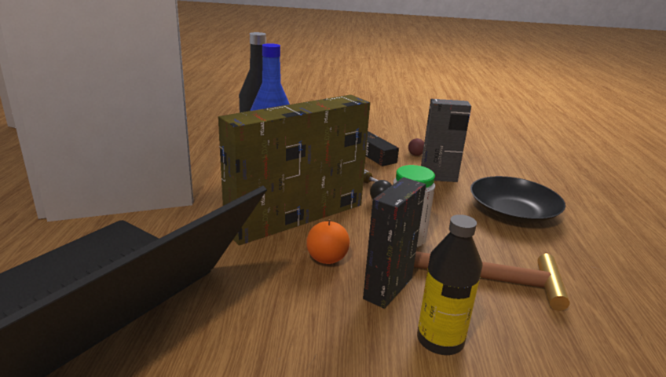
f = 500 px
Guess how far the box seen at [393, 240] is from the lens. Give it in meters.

0.652 meters

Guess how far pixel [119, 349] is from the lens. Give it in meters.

0.610 meters

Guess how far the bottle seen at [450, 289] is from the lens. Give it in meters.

0.585 meters

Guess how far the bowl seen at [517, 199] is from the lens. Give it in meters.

1.028 meters

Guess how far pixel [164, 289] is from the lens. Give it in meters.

0.650 meters

